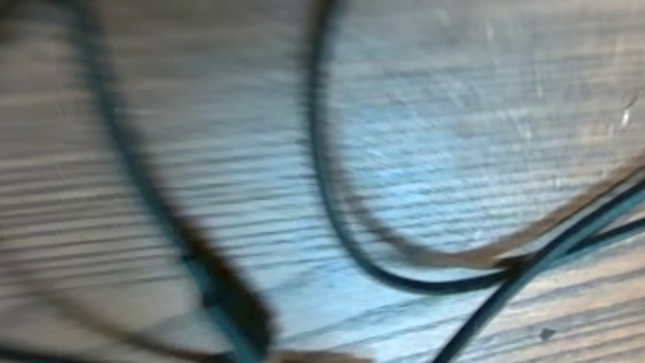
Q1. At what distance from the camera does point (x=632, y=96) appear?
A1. 12.5cm.

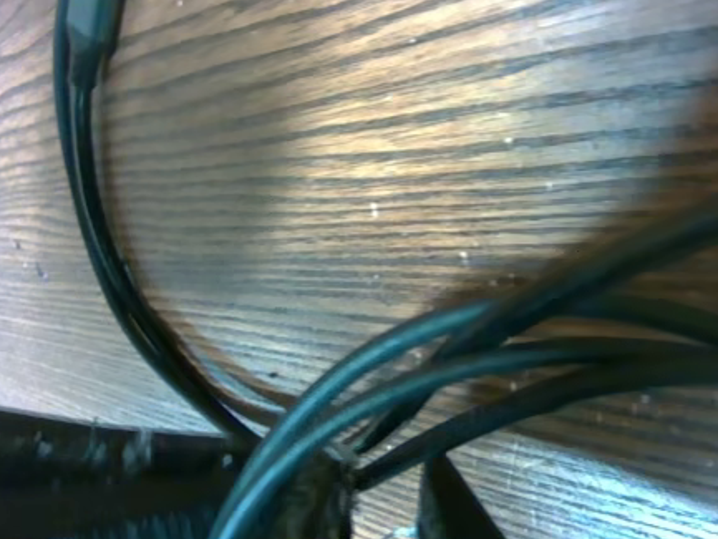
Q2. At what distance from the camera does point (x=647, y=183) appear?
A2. 7.2cm.

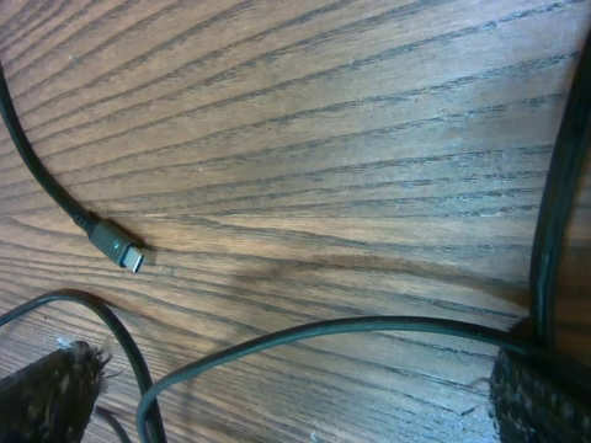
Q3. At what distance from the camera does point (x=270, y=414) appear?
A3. 14.0cm.

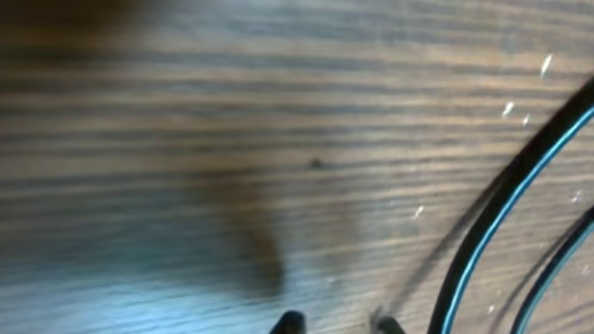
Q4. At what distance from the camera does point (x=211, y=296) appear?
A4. 9.2cm.

